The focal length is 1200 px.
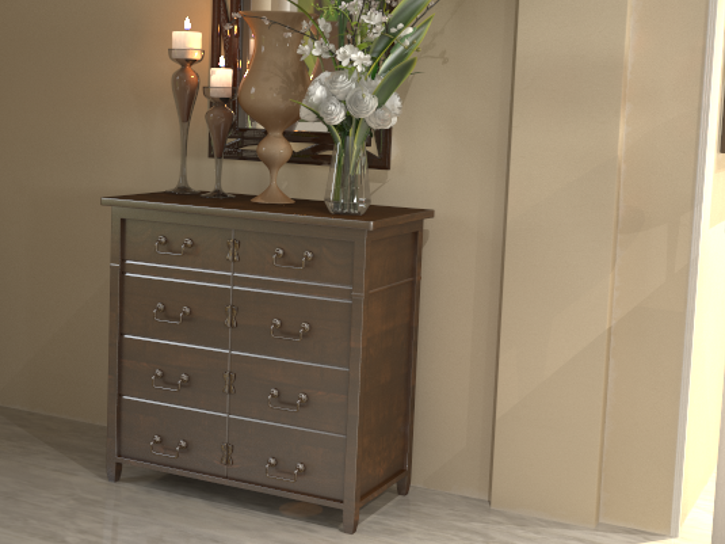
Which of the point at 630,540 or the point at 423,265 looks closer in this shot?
the point at 630,540

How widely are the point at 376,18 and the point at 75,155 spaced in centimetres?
133

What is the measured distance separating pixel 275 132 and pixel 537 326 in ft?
2.92

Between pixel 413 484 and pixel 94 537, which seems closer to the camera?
pixel 94 537

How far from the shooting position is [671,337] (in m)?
3.15

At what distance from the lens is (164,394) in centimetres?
330

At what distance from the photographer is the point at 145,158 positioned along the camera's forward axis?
3.77m

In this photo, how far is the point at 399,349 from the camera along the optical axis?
3.28m

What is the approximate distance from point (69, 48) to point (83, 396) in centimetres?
115

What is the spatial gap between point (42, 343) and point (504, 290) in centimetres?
166

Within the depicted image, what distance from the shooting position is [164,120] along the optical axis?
372cm

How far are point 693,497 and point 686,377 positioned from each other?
1.51 ft

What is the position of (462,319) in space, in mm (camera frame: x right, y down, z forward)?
(280, 132, 3386)

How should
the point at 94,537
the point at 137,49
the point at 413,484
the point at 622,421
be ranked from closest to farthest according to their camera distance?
1. the point at 94,537
2. the point at 622,421
3. the point at 413,484
4. the point at 137,49

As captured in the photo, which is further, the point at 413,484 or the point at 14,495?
the point at 413,484

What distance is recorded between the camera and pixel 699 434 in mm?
3435

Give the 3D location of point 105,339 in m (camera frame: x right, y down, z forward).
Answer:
(-0.85, 0.22, 3.92)

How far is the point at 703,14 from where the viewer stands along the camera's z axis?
302cm

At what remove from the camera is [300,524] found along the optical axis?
315 centimetres

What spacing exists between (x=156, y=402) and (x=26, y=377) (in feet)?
3.11

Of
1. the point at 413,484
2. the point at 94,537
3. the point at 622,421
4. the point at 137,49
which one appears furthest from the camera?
the point at 137,49

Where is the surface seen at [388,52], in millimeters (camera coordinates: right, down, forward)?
(72, -615, 3347)

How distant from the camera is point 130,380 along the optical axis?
11.0 ft
